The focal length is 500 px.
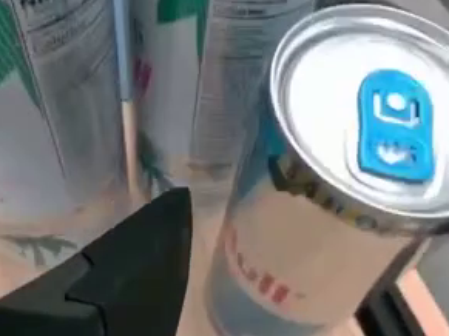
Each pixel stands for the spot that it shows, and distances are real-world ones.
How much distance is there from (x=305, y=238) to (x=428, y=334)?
16.4cm

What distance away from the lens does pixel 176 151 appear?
17.2 centimetres

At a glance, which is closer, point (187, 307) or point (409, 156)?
point (409, 156)

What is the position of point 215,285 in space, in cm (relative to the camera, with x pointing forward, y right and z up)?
(17.2, -0.2, -3.9)

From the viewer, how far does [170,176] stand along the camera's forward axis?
0.187 metres

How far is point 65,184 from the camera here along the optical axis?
15.1cm

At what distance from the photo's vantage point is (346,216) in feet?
0.295

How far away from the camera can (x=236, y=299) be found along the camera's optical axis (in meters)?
0.151

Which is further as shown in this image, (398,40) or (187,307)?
(187,307)

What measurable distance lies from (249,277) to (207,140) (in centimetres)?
5.1

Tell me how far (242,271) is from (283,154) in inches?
2.04

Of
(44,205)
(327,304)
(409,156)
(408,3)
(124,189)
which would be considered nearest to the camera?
(409,156)

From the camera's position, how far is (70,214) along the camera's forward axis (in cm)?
16.7

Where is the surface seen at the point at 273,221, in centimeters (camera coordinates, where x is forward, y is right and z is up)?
(10.7, 1.1, -1.1)

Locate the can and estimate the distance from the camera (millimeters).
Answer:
(365, 198), 85 millimeters

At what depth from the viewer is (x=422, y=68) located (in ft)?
0.333

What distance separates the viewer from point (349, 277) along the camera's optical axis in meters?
0.109

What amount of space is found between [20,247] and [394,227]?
0.139 meters
